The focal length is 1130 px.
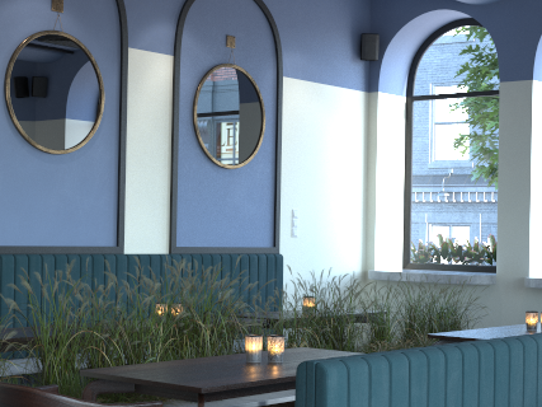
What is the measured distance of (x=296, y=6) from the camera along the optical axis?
9896mm

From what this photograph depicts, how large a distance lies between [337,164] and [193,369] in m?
5.84

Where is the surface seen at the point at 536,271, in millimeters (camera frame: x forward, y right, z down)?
(9660, 2290, 586)

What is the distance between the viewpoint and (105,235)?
27.0ft

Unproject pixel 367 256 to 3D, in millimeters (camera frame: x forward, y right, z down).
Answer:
(10668, 917, 501)

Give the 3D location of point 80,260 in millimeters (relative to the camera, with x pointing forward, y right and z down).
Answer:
(7964, -1342, 399)

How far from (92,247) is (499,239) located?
12.0 feet

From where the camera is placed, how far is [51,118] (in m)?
7.84

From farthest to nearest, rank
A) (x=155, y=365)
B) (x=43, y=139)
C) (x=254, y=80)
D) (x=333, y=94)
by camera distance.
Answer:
(x=333, y=94) → (x=254, y=80) → (x=43, y=139) → (x=155, y=365)

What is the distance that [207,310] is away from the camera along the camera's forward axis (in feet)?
20.1

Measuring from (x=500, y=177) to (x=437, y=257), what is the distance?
129 cm

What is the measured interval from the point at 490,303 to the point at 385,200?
61.2 inches

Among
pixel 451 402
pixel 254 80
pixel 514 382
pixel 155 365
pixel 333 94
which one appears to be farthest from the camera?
pixel 333 94

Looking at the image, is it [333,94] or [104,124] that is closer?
[104,124]

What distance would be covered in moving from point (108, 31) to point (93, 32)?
0.49 ft

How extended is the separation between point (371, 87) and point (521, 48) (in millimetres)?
1591

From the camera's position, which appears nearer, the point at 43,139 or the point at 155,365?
the point at 155,365

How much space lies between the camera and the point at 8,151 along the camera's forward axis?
7.58 meters

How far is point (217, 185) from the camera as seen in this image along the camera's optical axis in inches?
359

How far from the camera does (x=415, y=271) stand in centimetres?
1031

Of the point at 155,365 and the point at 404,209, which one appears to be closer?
the point at 155,365

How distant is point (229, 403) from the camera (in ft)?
18.4

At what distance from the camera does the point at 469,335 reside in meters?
6.54
